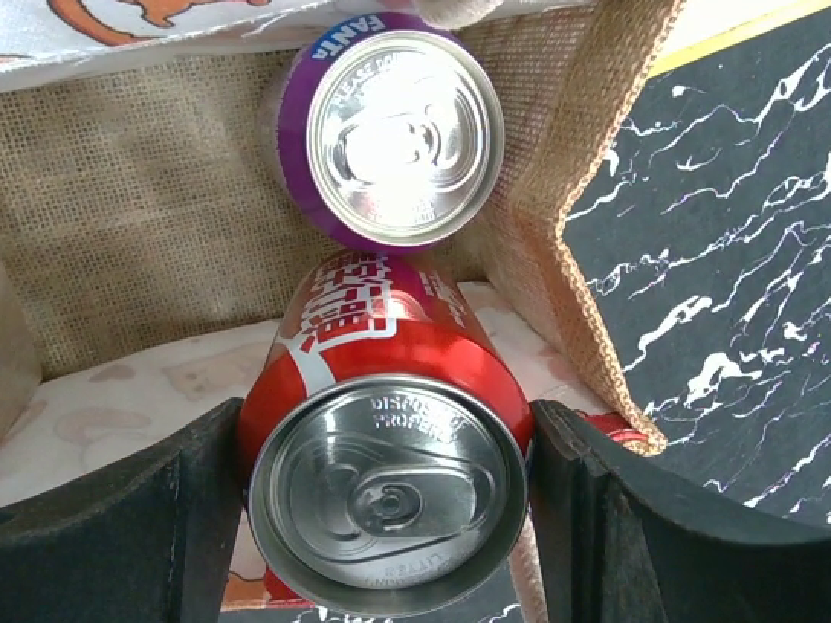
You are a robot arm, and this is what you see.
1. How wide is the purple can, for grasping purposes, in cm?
5.8 centimeters
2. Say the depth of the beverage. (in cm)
10.9 centimeters
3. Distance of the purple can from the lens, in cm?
15.2 centimeters
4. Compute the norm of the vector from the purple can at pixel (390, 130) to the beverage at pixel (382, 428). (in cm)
8.1 centimeters
